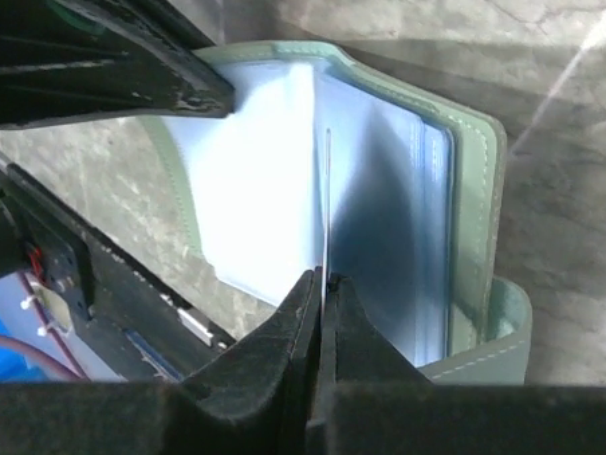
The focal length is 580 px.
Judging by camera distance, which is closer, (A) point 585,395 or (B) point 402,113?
(A) point 585,395

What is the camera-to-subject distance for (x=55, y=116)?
18.7 centimetres

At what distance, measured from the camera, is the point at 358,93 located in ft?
0.544

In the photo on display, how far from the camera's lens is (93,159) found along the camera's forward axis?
13.64 inches

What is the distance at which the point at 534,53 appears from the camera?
0.446 ft

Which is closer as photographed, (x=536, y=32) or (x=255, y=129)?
(x=536, y=32)

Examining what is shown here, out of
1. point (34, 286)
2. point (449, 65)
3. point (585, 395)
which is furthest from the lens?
point (34, 286)

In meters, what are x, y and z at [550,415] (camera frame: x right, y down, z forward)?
(0.014, 0.010, 0.031)

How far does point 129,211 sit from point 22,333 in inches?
15.03

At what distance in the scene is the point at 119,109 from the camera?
0.622ft

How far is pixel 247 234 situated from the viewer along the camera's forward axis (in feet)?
0.739

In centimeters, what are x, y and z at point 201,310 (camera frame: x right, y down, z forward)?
(-5.4, 4.5, 32.2)

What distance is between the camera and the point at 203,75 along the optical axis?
0.187 metres

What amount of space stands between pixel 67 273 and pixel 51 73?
27.7cm

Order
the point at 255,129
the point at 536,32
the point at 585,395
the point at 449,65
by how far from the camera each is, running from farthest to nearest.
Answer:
the point at 255,129, the point at 449,65, the point at 536,32, the point at 585,395

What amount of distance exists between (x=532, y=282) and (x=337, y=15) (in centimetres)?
9.8

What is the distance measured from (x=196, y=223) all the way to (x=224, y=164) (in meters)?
0.034

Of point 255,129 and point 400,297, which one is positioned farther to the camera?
point 255,129

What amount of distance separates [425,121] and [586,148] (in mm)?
40

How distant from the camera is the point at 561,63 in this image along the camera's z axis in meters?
0.132

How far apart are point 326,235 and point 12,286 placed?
1.630 ft

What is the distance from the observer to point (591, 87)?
12.9cm

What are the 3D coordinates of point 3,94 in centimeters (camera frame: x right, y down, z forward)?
(-8.6, -3.9, 17.4)
